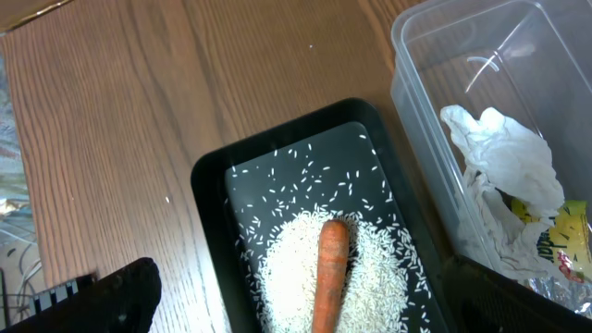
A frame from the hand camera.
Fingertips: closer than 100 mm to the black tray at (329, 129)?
no
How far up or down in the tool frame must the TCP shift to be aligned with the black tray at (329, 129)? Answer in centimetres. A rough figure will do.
3 cm down
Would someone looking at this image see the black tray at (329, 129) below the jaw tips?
no
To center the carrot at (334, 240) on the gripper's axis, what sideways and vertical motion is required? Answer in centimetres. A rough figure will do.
3 cm to the right; 10 cm down
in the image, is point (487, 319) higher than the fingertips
no
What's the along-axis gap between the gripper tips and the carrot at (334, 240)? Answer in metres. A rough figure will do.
about 0.14 m
